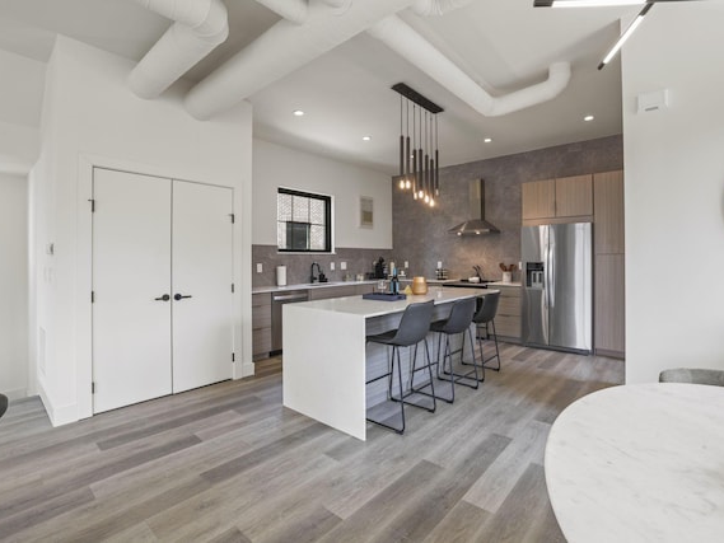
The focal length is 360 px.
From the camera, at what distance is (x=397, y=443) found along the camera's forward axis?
8.27 feet

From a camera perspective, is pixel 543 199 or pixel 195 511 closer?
pixel 195 511

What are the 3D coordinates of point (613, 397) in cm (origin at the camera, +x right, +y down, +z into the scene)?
(89, 45, 125)

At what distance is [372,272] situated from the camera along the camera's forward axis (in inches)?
279

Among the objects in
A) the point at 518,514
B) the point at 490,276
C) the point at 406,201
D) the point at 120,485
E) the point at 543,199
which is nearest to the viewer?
the point at 518,514

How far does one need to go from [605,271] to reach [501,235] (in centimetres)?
177

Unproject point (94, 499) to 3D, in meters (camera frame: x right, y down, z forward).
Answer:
(-1.45, 1.24, 2.01)

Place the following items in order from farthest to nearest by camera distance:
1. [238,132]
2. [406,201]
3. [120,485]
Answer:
[406,201] → [238,132] → [120,485]

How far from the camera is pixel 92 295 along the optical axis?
3064 mm

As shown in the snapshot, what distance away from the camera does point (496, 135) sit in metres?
5.01

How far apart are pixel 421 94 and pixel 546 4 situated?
2596mm

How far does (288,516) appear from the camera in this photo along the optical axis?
1.83 metres

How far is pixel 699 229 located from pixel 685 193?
26 centimetres

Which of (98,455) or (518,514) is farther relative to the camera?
(98,455)

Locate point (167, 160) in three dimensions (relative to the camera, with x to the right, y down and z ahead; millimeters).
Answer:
(-1808, -1033, 3434)

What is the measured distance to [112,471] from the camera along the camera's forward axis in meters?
2.27

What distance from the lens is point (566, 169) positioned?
17.7 ft

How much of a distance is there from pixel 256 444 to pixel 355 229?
4716 millimetres

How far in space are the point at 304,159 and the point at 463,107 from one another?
2.75m

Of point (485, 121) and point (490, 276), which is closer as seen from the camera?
point (485, 121)

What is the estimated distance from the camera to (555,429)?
3.42 feet

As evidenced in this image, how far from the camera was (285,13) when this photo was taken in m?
2.14

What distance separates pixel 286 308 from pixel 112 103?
2.27m
